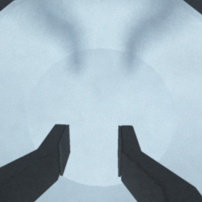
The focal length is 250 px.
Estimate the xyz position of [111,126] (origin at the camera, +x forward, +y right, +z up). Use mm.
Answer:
(178, 8, -18)

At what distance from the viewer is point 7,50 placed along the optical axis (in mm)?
150

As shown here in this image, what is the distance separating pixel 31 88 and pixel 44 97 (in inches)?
0.41

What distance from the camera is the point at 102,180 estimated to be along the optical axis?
0.19 meters

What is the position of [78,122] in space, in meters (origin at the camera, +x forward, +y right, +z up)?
(0.177, -0.016, -0.015)

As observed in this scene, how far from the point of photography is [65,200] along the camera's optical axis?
0.19 metres

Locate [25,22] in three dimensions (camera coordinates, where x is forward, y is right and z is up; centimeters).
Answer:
(14.3, -4.3, 4.5)

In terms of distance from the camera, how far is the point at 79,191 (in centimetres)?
19.2

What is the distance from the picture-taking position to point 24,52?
155 mm

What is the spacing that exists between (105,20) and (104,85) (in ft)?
0.14

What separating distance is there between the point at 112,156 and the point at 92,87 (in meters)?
0.05

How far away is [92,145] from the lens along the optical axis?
18.2 centimetres

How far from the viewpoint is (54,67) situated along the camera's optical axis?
166mm

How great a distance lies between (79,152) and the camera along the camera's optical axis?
0.18 metres

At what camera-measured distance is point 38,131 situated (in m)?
0.18
